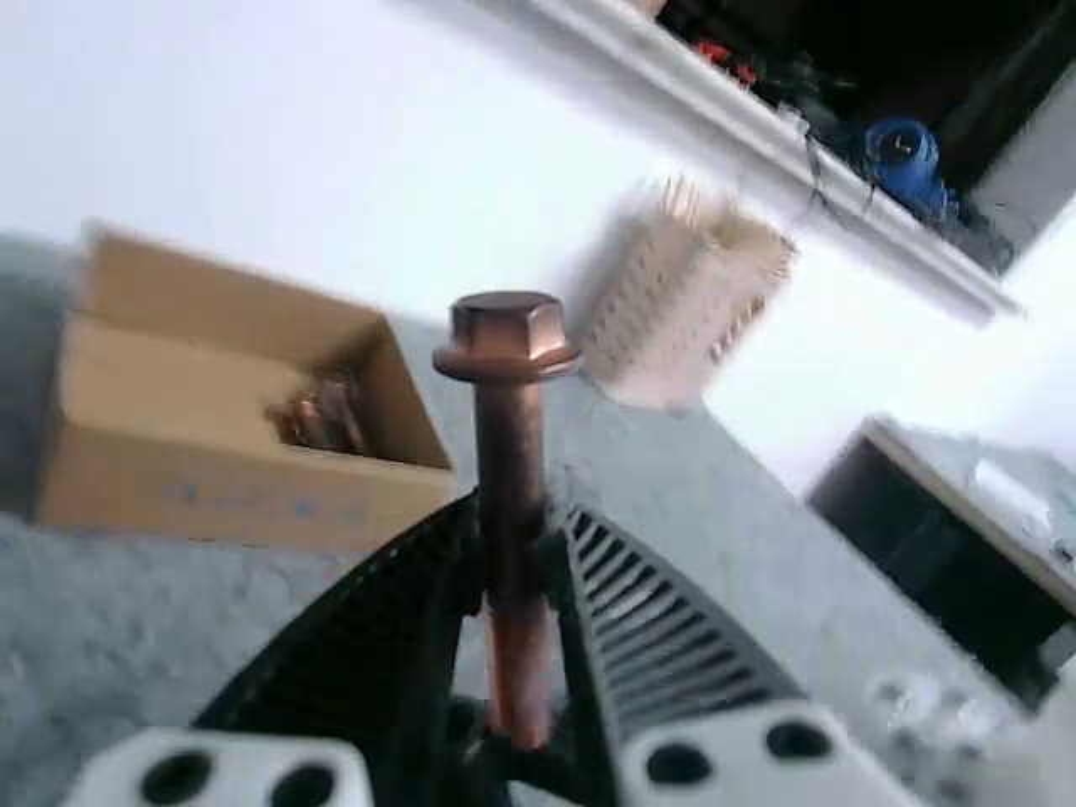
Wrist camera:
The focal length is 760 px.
What's your best estimate of how long the cream perforated basket is? I need it in centimetres. Format: JSON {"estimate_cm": 17.8}
How far into the scene is the copper bolt, counting from the camera? I need it in centimetres. Format: JSON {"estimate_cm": 11.8}
How much jaw opening does the cream perforated basket require? I need it in centimetres. Format: JSON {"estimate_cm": 11.6}
What is the depth value of the high ledge? I need it in centimetres. Format: JSON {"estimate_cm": 54.5}
